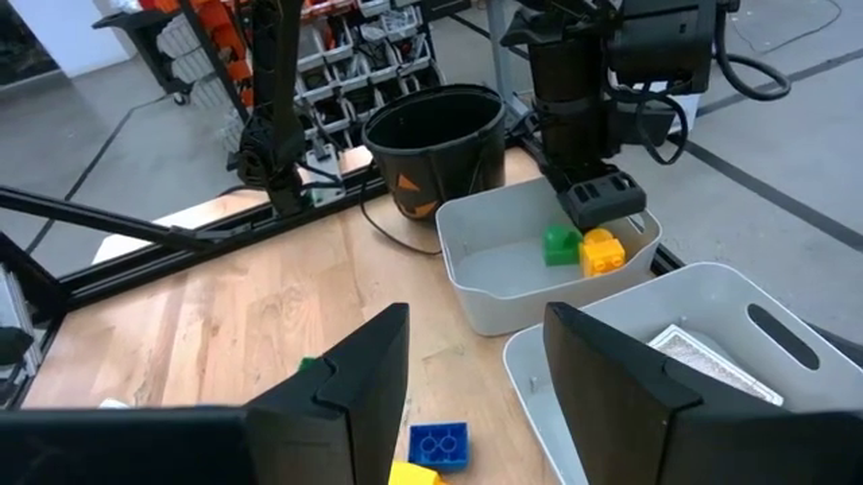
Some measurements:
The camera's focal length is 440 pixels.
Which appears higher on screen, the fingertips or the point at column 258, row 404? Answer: The fingertips.
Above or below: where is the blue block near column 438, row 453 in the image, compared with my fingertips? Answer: Below.
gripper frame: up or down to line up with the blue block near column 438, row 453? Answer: Down.
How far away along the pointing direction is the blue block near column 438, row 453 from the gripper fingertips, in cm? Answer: 16.7 centimeters.
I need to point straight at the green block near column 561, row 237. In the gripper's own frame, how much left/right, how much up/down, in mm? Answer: 125 millimeters to the right, 100 millimeters down.
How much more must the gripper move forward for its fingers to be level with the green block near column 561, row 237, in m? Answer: 0.341 meters.
